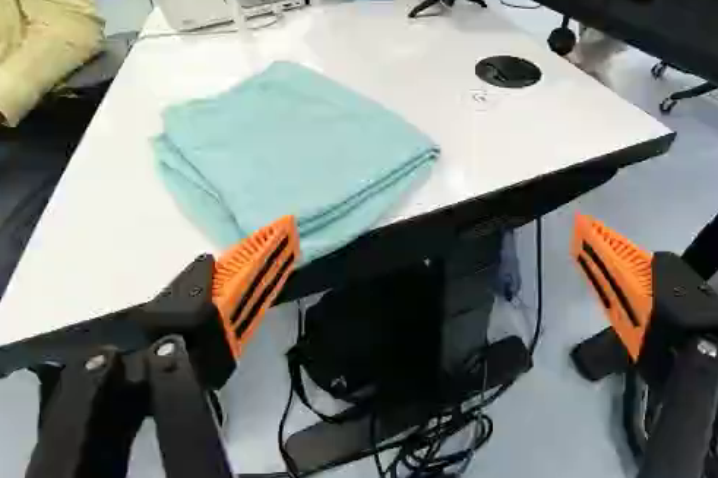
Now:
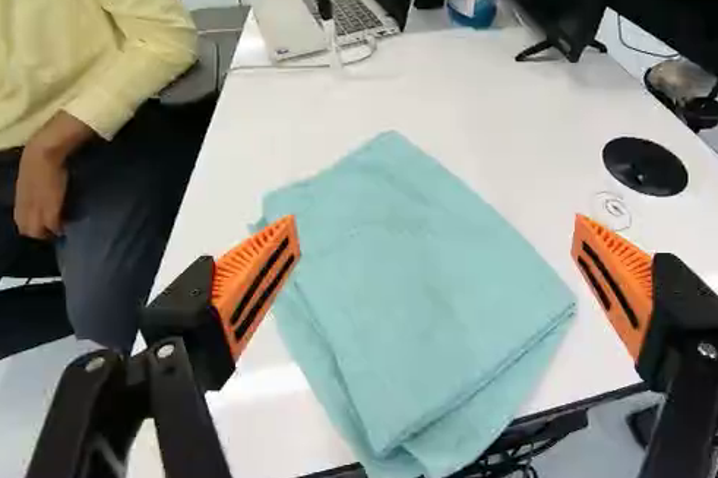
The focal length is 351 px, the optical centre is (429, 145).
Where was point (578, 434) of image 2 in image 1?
[525, 379]
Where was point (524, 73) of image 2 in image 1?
[415, 25]
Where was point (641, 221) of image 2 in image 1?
[499, 104]
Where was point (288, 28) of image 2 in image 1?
[194, 5]
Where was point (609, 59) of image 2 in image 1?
[488, 12]
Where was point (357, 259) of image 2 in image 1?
[251, 145]
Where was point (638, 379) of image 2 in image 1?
[486, 192]
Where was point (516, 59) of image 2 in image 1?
[409, 16]
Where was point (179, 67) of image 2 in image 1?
[86, 53]
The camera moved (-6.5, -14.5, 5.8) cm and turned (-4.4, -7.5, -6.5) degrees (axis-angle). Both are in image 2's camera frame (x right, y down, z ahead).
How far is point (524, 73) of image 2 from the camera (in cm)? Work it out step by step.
Same point in image 1: (415, 25)
Lens distortion: small
With the camera's turn undone = (415, 25) rotated by (4.4, 7.5, 6.5) degrees = (477, -5)
Shift in y = -5 − 73 = -78 px
Pixels from centre = -5 − 145 = -150 px
Depth = (focal length × move down − pixels from centre × move ahead) / shift = (351 × (-14.5) − (-150) × 5.8) / (-78) = (-5089.5 − (-870)) / (-78) = -4219.5 / (-78) = 54.1 cm
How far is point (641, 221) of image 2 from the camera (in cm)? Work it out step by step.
Same point in image 1: (499, 104)
Lens distortion: small
With the camera's turn undone = (499, 104) rotated by (4.4, 7.5, 6.5) degrees = (555, 86)
Shift in y = 86 − 221 = -135 px
Pixels from centre = 86 − 145 = -59 px
Depth = (focal length × move down − pixels from centre × move ahead) / shift = (351 × (-14.5) − (-59) × 5.8) / (-135) = (-5089.5 − (-342.2)) / (-135) = -4747.3 / (-135) = 35.2 cm
